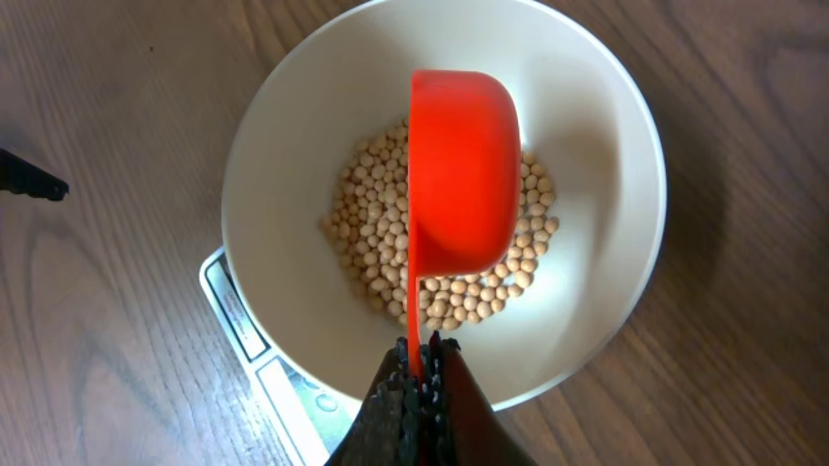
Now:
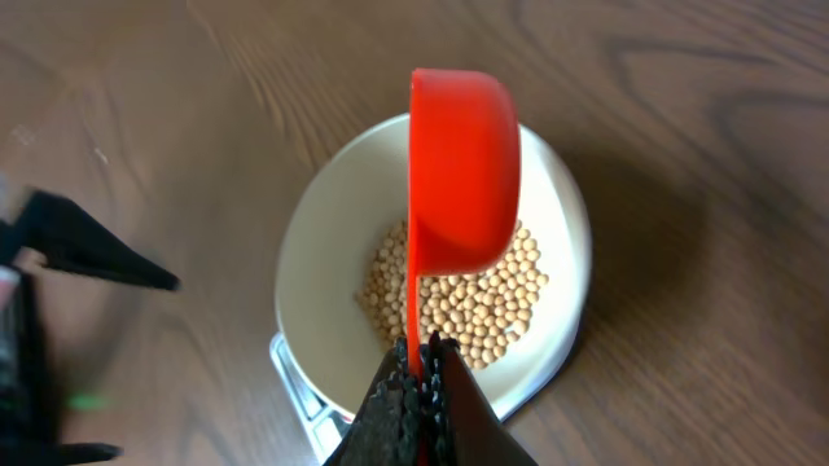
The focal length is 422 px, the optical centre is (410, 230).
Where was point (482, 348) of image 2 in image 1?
[478, 300]
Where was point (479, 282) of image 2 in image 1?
hidden
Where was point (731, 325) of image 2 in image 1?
[728, 290]
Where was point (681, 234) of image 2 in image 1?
[695, 189]
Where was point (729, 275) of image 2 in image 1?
[736, 238]
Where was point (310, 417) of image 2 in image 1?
[250, 357]
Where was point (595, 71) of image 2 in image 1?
out of view
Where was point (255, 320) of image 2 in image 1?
[175, 234]
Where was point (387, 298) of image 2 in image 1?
[363, 231]
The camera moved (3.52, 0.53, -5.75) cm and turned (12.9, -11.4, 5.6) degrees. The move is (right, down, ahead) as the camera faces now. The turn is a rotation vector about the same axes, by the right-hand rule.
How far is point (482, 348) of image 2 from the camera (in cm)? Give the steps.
Same point in image 1: (478, 300)
Lens distortion: small
With the camera's turn undone = (478, 300) rotated by (-12.9, 11.4, -5.6) degrees = (589, 398)
Shift in x = 589 - 482 = 107 px
Pixels from centre = 589 - 410 = 179 px
Depth = (focal length * move right - pixels from centre * move ahead) / shift = (422 * 3.52 - 179 * (-5.75)) / 107 = (1485.44 - (-1029.25)) / 107 = 2514.69 / 107 = 23.5 cm
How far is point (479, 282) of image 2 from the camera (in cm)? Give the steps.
Same point in image 1: hidden, so can't triangulate
Depth by eye ~ 25.0 cm
